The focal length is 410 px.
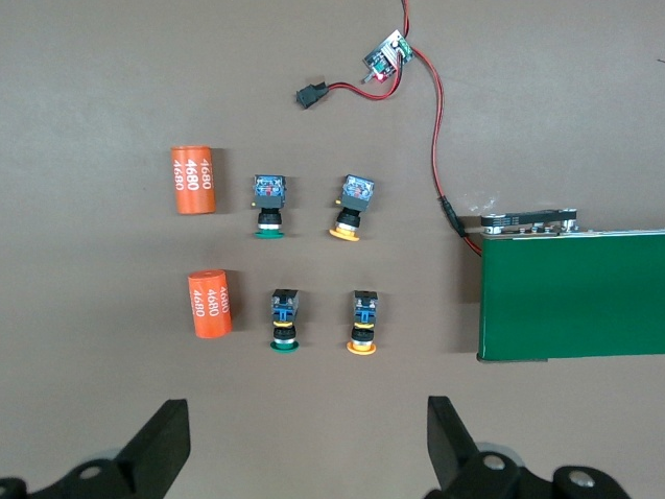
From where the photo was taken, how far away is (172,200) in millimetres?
524

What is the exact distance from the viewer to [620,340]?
1.545 ft

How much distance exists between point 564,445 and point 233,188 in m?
0.594

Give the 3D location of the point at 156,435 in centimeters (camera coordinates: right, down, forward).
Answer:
(-5.4, 5.7, 12.2)

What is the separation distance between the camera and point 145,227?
53.1cm

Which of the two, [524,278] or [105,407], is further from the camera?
[105,407]

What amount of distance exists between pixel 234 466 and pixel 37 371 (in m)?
0.313

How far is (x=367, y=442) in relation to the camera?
585 millimetres

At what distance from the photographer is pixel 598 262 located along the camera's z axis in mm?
457

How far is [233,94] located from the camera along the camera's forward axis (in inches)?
19.53

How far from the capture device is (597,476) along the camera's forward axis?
3.66 inches

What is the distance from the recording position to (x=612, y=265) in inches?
18.00

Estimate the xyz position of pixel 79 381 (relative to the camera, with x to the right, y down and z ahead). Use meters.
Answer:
(-0.361, 0.189, 0.573)

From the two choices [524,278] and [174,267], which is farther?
[174,267]

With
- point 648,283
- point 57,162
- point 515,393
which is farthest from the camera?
point 515,393

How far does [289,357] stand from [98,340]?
0.878 feet

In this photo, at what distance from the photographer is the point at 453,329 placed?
55.0cm

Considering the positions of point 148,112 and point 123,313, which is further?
point 123,313

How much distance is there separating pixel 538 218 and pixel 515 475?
1.409 feet

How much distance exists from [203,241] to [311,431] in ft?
1.026

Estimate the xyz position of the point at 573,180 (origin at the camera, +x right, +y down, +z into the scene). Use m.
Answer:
(0.306, -0.088, 0.507)

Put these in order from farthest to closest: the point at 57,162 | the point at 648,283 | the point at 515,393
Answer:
the point at 515,393 → the point at 57,162 → the point at 648,283

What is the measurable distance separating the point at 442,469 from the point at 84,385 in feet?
1.985
